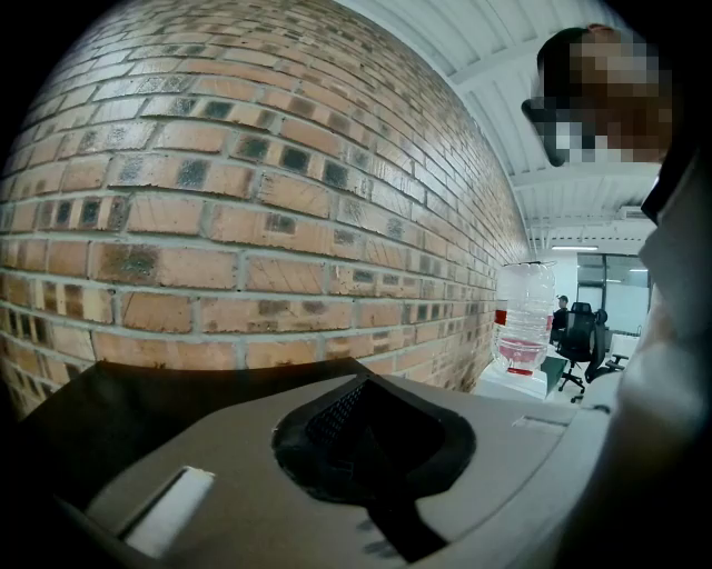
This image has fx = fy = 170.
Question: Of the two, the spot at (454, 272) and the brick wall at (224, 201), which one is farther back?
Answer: spot at (454, 272)

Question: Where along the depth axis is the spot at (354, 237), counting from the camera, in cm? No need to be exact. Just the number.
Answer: 29

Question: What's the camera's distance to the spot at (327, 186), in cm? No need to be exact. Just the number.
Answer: 25

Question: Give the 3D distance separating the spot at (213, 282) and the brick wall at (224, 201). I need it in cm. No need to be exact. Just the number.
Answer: 11

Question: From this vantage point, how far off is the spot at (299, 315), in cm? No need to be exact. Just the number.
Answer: 24

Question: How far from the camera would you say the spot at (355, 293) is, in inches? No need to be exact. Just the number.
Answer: 12

